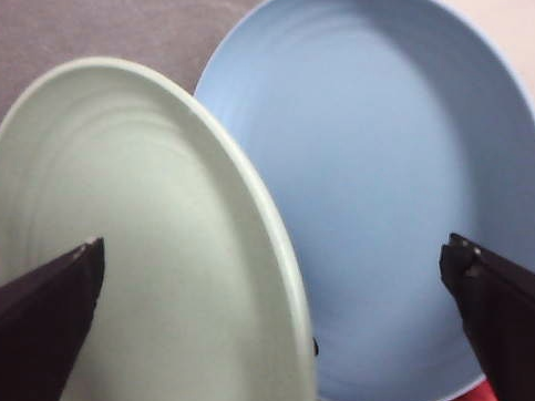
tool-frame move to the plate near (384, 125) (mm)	right: 51; up: 1; forward: 109
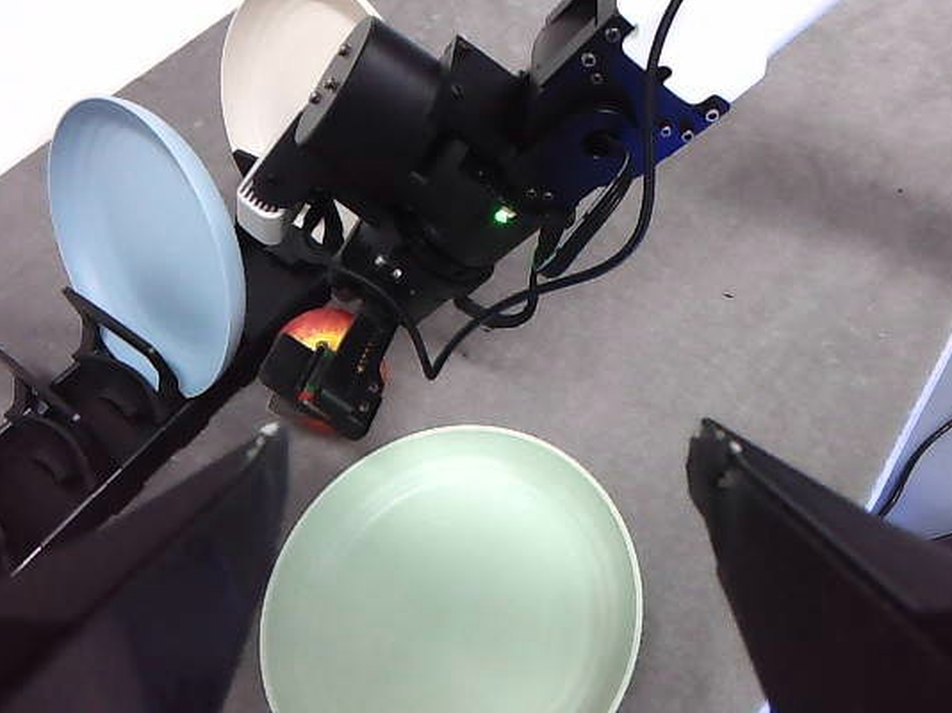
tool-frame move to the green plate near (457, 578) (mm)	left: 20; down: 239; forward: 251
